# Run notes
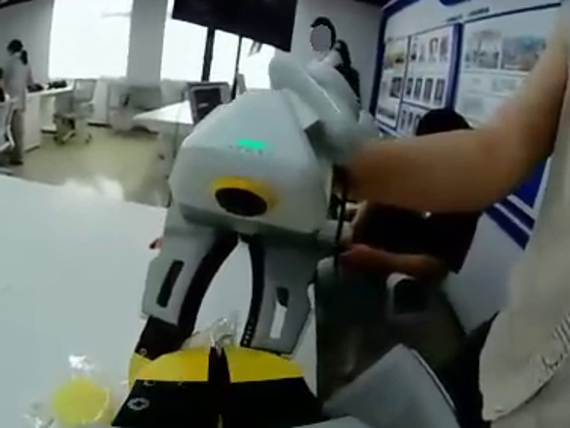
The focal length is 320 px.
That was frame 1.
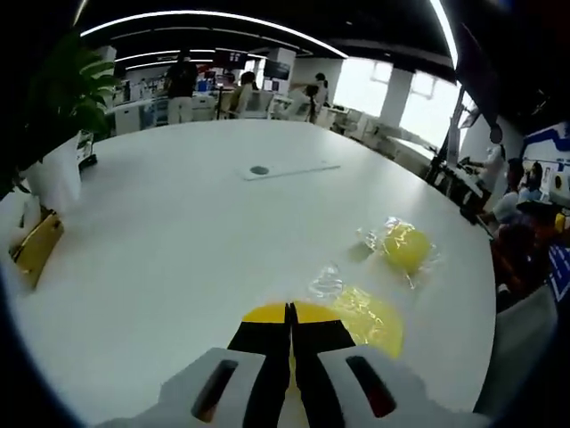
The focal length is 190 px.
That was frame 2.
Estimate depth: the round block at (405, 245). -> 0.22 metres
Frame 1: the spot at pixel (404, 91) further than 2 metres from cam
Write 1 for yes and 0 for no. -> 1
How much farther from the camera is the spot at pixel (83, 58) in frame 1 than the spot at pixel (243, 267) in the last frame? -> 3.90 metres
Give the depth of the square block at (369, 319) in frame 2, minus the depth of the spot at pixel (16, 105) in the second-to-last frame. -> -2.16 metres
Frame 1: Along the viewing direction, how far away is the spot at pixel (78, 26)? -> 3.87 metres
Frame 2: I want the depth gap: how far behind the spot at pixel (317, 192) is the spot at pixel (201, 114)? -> 1.96 metres
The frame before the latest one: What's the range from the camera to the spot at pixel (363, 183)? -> 0.26 metres
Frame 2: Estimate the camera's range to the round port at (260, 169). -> 0.40 metres
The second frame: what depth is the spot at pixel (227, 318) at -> 0.15 metres
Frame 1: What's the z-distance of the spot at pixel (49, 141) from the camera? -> 3.66 metres
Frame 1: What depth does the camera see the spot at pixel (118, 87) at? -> 4.23 metres
